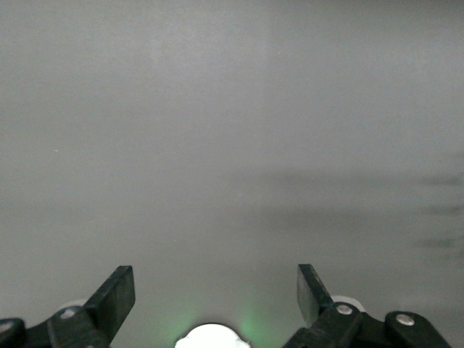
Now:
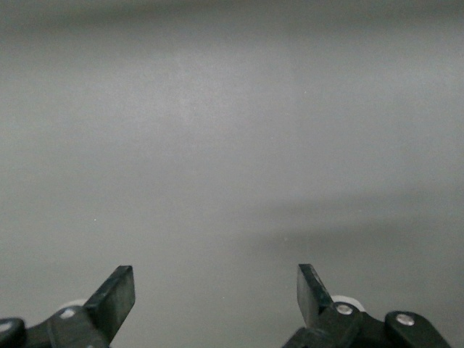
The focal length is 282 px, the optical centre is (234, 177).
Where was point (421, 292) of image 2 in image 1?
[353, 258]
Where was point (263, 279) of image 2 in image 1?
[213, 228]
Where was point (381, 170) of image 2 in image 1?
[339, 142]
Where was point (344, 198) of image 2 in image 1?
[300, 163]
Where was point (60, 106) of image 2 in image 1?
[23, 25]
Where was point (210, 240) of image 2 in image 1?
[168, 185]
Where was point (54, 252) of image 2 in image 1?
[13, 177]
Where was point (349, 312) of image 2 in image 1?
on the gripper
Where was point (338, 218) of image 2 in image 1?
[291, 182]
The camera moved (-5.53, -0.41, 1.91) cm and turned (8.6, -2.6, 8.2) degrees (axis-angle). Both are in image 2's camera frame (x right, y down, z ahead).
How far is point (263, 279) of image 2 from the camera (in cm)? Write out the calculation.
Match in image 1: (213, 228)
Lens distortion: small
Without the rotation = (213, 228) rotated by (-8.6, 2.6, -8.2) degrees = (236, 275)
Parallax in x = 236 - 263 = -27 px
Pixels from centre = 236 - 234 = 2 px
Depth = (focal length × move right - pixels from centre × move ahead) / parallax = (282 × (-5.53) - 2 × 1.91) / (-27) = (-1559.46 - 3.82) / (-27) = -1563.28 / (-27) = 57.9 cm
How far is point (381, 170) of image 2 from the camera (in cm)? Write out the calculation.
Match in image 1: (339, 142)
Lens distortion: small
Without the rotation = (339, 142) rotated by (-8.6, 2.6, -8.2) degrees = (349, 169)
Parallax in x = 349 - 381 = -32 px
Pixels from centre = 349 - 234 = 115 px
Depth = (focal length × move right - pixels from centre × move ahead) / parallax = (282 × (-5.53) - 115 × 1.91) / (-32) = (-1559.46 - 219.65) / (-32) = -1779.11 / (-32) = 55.6 cm
